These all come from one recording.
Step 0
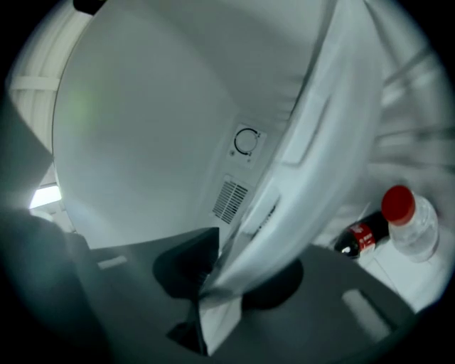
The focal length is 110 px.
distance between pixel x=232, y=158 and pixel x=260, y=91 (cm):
11
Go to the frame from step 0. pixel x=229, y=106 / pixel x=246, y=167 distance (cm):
10
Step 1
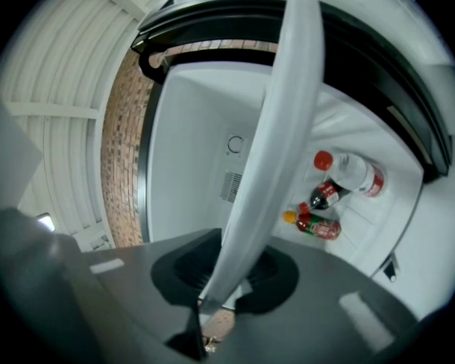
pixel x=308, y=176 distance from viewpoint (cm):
25
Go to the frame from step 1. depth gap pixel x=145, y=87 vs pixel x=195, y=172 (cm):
25
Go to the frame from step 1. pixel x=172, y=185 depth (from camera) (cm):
16
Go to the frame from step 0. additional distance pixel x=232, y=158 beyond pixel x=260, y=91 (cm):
10
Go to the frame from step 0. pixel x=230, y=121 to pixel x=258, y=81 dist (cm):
9
